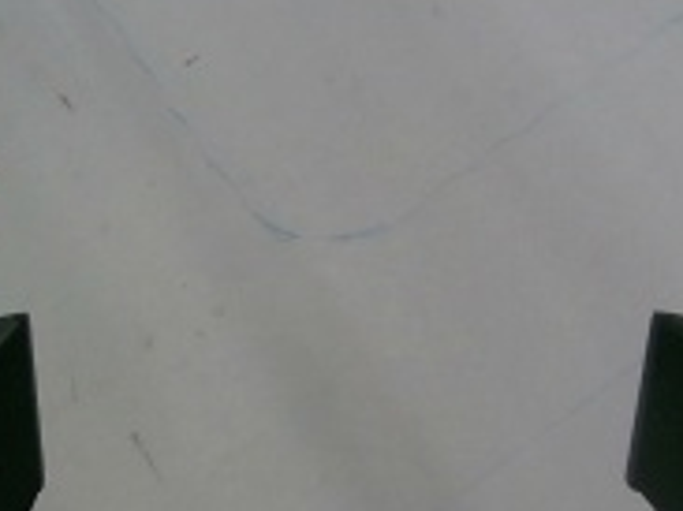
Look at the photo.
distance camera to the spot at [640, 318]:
236 millimetres
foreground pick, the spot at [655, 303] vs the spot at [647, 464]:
the spot at [647, 464]
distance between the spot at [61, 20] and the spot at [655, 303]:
194 millimetres
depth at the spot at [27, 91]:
241 millimetres
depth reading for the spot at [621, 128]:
248 millimetres
